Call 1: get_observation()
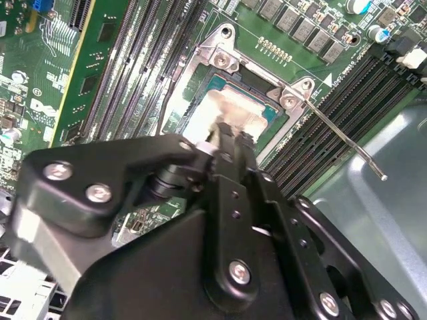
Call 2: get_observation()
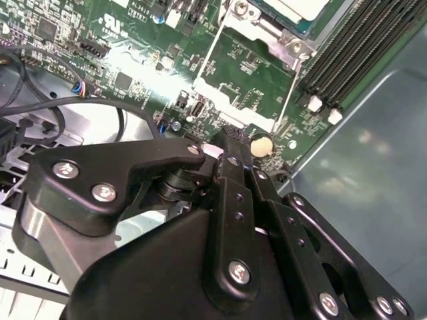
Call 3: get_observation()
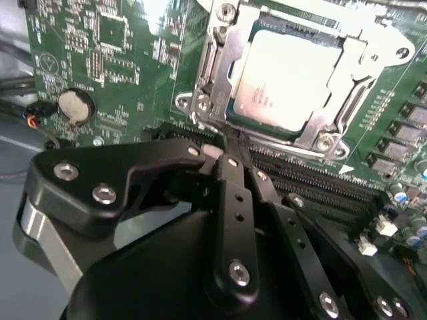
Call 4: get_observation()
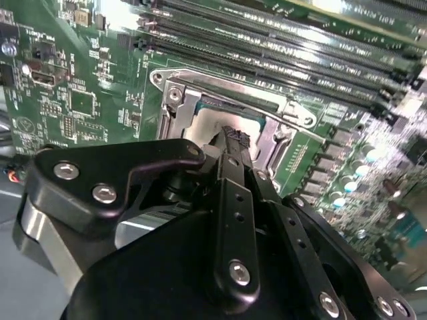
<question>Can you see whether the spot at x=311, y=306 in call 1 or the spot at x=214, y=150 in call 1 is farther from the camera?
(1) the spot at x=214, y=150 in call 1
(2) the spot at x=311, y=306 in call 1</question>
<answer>(1) the spot at x=214, y=150 in call 1</answer>
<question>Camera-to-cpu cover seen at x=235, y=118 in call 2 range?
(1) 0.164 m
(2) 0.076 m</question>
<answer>(1) 0.164 m</answer>
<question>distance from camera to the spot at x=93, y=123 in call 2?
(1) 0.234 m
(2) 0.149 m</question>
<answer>(1) 0.234 m</answer>
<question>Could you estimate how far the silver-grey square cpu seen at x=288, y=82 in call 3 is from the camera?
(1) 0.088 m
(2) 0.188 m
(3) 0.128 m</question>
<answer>(3) 0.128 m</answer>
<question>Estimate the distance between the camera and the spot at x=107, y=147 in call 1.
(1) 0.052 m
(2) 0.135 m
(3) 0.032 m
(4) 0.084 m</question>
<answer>(4) 0.084 m</answer>
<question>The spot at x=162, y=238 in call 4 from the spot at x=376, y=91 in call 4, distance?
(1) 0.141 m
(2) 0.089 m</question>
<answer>(1) 0.141 m</answer>
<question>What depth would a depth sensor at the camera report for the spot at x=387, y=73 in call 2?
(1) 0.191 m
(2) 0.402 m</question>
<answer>(1) 0.191 m</answer>
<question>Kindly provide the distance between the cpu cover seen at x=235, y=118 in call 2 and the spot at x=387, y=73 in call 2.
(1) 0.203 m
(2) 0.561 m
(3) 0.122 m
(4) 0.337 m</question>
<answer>(3) 0.122 m</answer>
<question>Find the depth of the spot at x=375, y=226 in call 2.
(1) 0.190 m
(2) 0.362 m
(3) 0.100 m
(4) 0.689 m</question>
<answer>(1) 0.190 m</answer>
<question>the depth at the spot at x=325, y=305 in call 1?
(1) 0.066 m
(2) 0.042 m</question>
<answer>(1) 0.066 m</answer>
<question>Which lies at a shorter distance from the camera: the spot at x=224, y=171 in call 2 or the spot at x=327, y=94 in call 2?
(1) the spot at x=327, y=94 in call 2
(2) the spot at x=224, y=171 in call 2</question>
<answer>(2) the spot at x=224, y=171 in call 2</answer>
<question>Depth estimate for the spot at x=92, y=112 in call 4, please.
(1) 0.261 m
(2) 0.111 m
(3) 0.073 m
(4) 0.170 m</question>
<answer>(4) 0.170 m</answer>
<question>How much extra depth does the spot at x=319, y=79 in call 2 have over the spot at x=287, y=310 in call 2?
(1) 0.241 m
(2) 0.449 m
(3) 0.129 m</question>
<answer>(3) 0.129 m</answer>
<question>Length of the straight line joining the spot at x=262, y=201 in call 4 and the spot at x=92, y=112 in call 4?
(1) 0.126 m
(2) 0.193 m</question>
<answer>(1) 0.126 m</answer>
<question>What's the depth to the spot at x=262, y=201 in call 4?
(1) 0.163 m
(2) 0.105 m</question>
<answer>(2) 0.105 m</answer>
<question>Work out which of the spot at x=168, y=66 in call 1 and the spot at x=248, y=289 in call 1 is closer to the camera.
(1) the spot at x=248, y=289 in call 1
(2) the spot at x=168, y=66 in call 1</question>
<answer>(1) the spot at x=248, y=289 in call 1</answer>
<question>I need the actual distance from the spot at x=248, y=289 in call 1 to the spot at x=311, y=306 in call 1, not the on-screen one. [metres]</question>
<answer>0.018 m</answer>
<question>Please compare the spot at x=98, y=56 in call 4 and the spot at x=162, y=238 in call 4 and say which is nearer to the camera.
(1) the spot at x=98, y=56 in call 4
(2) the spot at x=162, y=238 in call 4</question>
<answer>(2) the spot at x=162, y=238 in call 4</answer>
